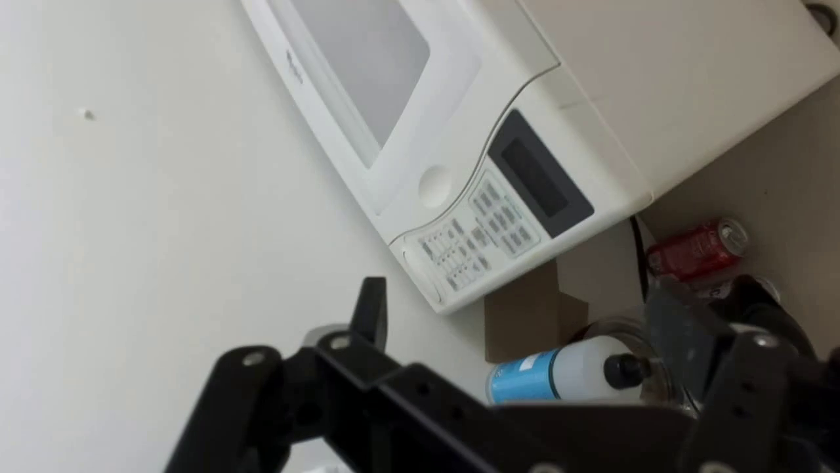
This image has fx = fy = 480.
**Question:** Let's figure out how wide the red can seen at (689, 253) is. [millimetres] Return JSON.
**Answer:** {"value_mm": 59}

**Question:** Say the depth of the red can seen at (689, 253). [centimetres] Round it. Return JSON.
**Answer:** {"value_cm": 63}

